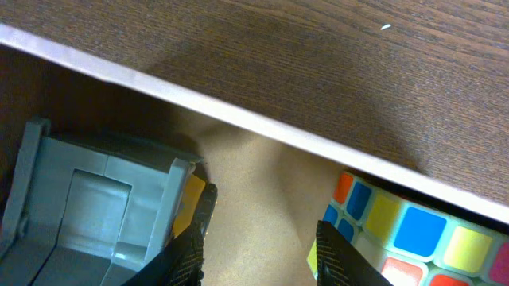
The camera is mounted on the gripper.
What direction, left or right, puts the gripper in line with the multicolour puzzle cube located at (425, 247)?
Answer: Right
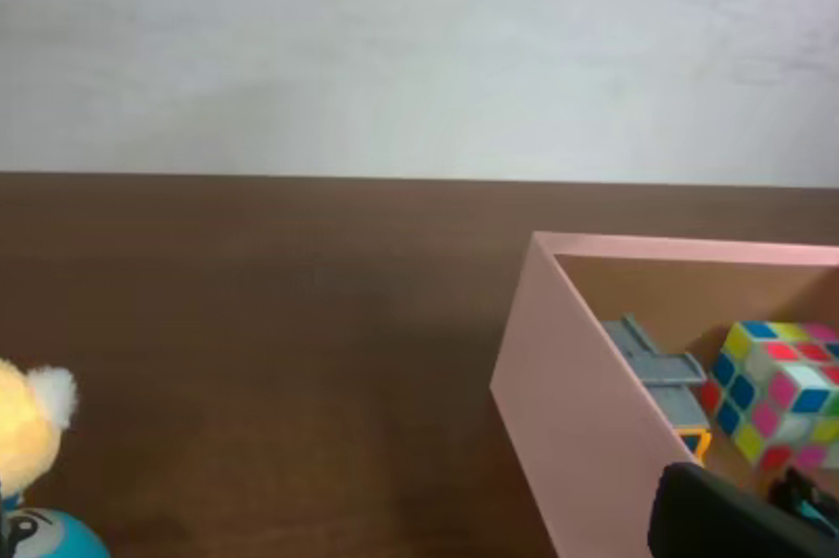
What direction, left or right, puts the gripper in line with the multicolour puzzle cube located at (800, 398)?
Answer: Right
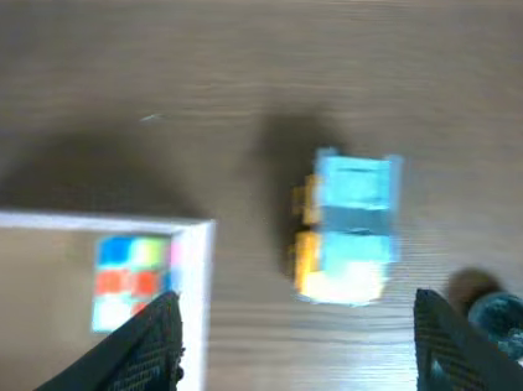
What direction, left or right, puts the gripper in line with the toy truck?
Answer: Right
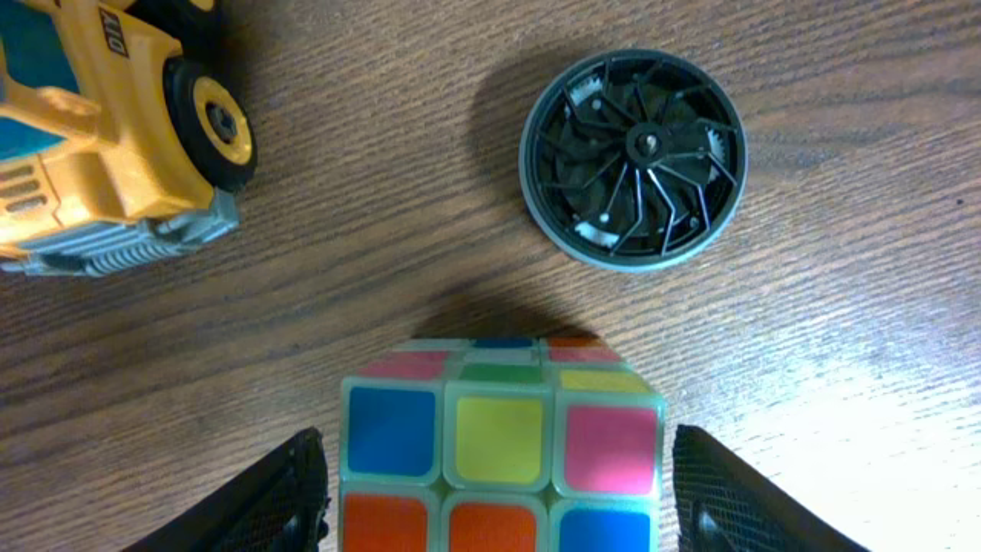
What direction, left or right, puts the gripper in line with the toy truck?
Answer: Left
